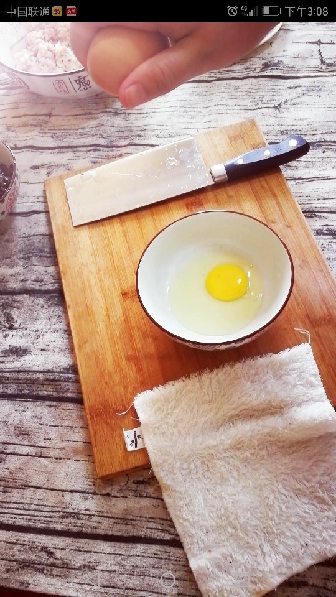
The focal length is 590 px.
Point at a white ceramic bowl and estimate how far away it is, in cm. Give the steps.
Location: (198, 247)
Edges: (137, 287), (292, 267)
Span in the image = √((292 − 137)² + (287 − 267)²) = 156 px
Real span ≈ 15.1 cm
Depth = focal length × real span / span in the image = 590 × 15.1 / 156 = 57.1 cm
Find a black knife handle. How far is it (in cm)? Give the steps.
Location: (264, 158)
Edges: (213, 176), (307, 142)
Span in the image = √((307 − 213)² + (176 − 142)²) = 100 px
Real span ≈ 11.0 cm
Depth = focal length × real span / span in the image = 590 × 11.0 / 100 = 64.9 cm
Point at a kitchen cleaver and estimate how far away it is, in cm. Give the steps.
Location: (165, 175)
Edges: (68, 198), (308, 143)
Span in the image = √((308 − 68)² + (198 − 143)²) = 246 px
Real span ≈ 27.6 cm
Depth = focal length × real span / span in the image = 590 × 27.6 / 246 = 66.2 cm
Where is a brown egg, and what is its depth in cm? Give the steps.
Location: (120, 54)
Edges: (89, 73), (160, 33)
Span in the image = √((160 − 89)² + (73 − 33)²) = 81 px
Real span ≈ 5.8 cm
Depth = focal length × real span / span in the image = 590 × 5.8 / 81 = 42.2 cm
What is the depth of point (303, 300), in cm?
58.8
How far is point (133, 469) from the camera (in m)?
0.540
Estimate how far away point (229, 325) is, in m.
0.555
